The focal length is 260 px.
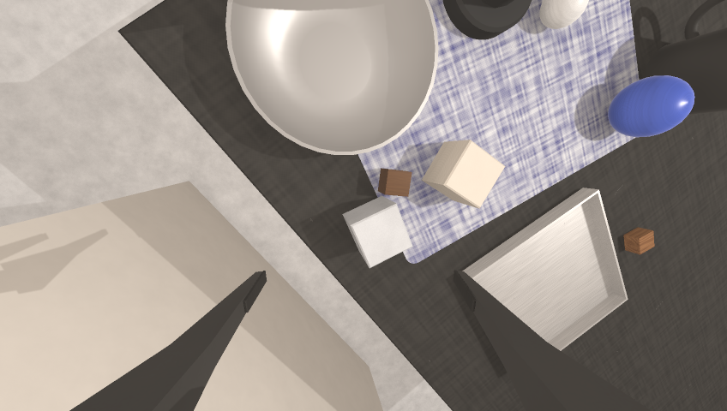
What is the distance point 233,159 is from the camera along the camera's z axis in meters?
0.23

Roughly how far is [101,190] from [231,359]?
828 mm

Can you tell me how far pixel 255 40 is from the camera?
199 millimetres

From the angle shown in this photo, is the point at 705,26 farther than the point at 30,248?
No

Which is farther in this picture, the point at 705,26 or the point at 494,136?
the point at 705,26

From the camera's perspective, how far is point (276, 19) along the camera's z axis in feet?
0.68

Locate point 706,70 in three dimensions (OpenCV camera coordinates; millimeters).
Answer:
(360, -142, 268)

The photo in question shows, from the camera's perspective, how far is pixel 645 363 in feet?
1.44

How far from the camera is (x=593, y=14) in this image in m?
0.28

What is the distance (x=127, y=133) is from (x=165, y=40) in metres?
0.97

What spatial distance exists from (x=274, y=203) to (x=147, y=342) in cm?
40.5

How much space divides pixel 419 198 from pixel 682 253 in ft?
1.54

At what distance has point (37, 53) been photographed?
802mm

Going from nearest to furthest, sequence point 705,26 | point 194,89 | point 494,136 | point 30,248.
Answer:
point 194,89, point 494,136, point 705,26, point 30,248

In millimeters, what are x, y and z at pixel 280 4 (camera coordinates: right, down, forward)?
(-66, -160, 203)

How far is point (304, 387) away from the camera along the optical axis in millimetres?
723

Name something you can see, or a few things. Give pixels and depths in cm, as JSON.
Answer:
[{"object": "ball", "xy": [561, 12], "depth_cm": 24.3}, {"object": "tray", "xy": [557, 271], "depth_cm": 34.4}, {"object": "cube", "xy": [394, 182], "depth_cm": 24.2}, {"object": "block", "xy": [639, 241], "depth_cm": 34.9}, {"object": "bowl", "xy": [334, 68], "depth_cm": 22.9}]

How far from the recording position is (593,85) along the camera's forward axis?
303 millimetres
